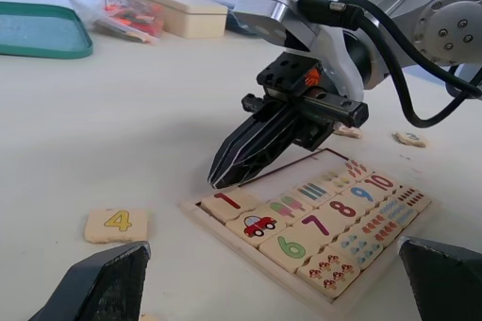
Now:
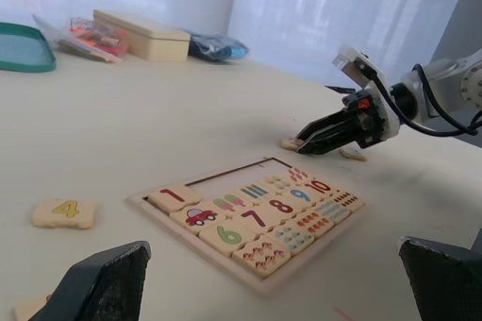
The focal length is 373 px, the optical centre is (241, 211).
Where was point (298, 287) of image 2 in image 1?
[372, 309]
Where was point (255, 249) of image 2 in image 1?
[321, 264]
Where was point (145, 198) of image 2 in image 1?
[198, 204]
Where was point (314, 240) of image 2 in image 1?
[383, 250]
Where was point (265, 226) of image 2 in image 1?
[329, 234]
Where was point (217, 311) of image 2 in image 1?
out of view
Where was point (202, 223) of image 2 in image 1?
[261, 233]
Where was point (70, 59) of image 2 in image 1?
[106, 40]
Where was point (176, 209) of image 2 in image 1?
[233, 217]
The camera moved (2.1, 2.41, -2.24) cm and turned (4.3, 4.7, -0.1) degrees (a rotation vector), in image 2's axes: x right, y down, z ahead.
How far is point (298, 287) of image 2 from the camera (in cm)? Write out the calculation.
Match in image 1: (372, 309)
Lens distortion: small
With the camera's turn undone = (372, 309) rotated by (-4.3, -4.7, 0.1) degrees = (341, 337)
Disparity in y = 337 - 287 = 50 px
Pixels from centre = 337 - 211 = 126 px
Depth = (focal length * move down - pixels from centre * move ahead) / disparity = (373 * 2.41 - 126 * (-2.24)) / 50 = (898.93 - (-282.24)) / 50 = 1181.17 / 50 = 23.6 cm
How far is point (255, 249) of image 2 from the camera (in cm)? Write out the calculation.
Match in image 1: (321, 264)
Lens distortion: small
With the camera's turn undone = (321, 264) rotated by (-4.3, -4.7, 0.1) degrees = (290, 292)
Disparity in y = 292 - 249 = 43 px
Pixels from centre = 292 - 211 = 81 px
Depth = (focal length * move down - pixels from centre * move ahead) / disparity = (373 * 2.41 - 81 * (-2.24)) / 43 = (898.93 - (-181.44)) / 43 = 1080.37 / 43 = 25.1 cm
